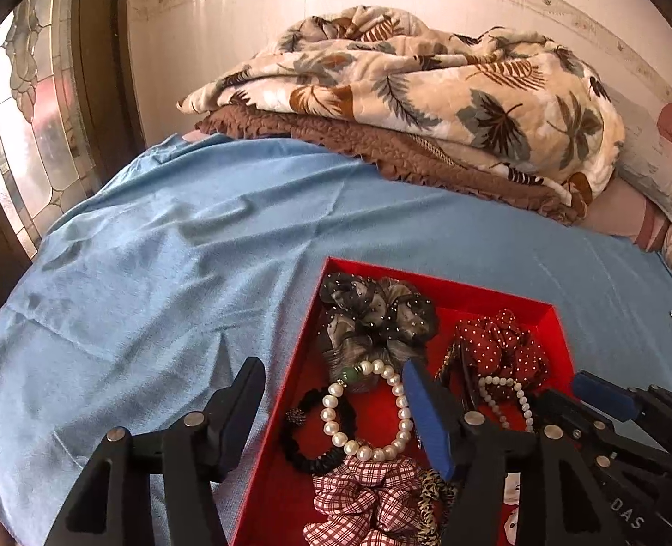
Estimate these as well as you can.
Quick one: depth of the blue sheet located at column 176, row 279, in inches?

10.3 inches

How far from the red tray located at column 499, row 298 is the blue sheet located at column 176, row 279, in inches?

12.7 inches

is the red tray located at column 499, row 298 closer than 5 inches to the camera
Reply YES or NO.

NO

Give me the range from the camera to pixel column 388, row 526. Use inches.

3.9 inches

Looking at this photo, what's the depth of pixel column 524, row 294, in inches?

11.2 inches

